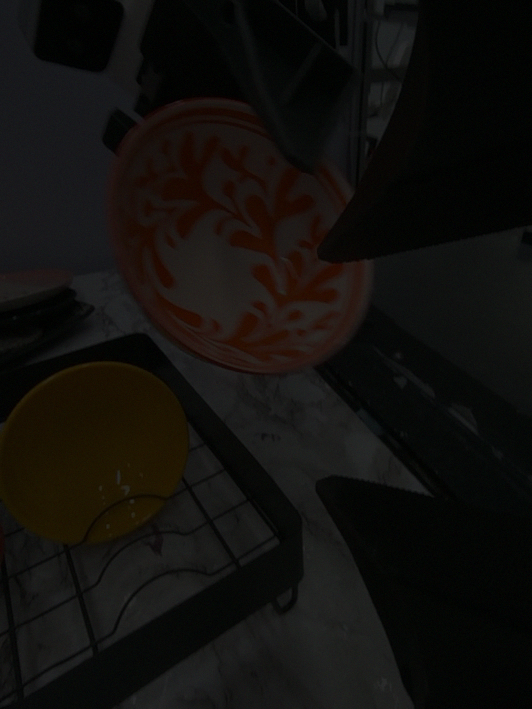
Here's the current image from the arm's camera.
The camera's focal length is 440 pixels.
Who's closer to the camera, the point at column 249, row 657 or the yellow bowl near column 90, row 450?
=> The point at column 249, row 657.
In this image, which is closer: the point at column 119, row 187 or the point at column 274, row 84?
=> The point at column 119, row 187.
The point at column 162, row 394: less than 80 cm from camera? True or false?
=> True.
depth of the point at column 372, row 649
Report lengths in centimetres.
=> 25.0 cm.
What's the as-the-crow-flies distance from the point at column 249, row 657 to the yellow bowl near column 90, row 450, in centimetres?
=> 16.6 cm.
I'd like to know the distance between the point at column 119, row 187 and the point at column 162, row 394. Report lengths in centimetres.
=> 18.7 cm.
